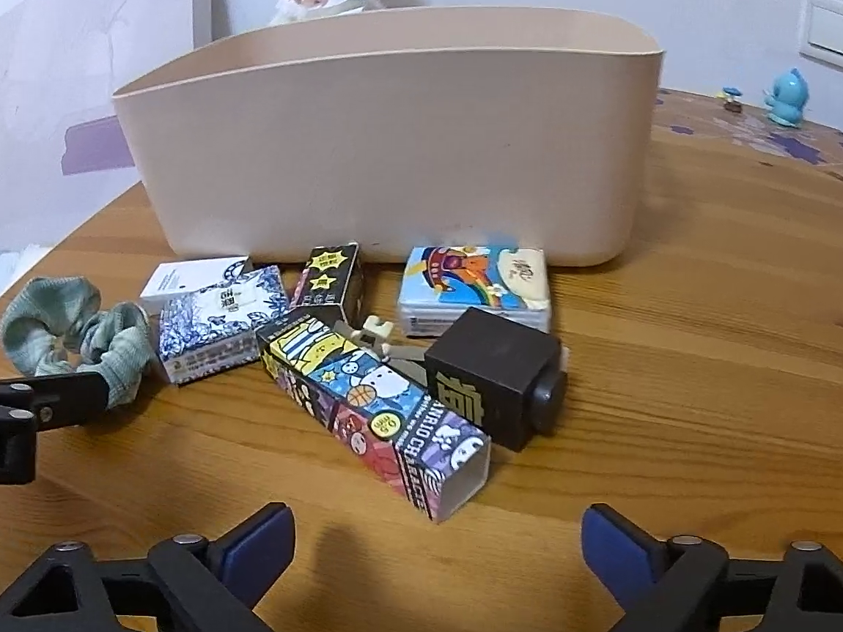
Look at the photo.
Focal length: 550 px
Q1. Compared with panning left, does panning the camera right carry more or less chance of the blue figurine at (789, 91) blocking the middle of the view?
A1. more

Q2. Counting pixel columns from the left edge, does the blue figurine come before the middle column?
A2. no

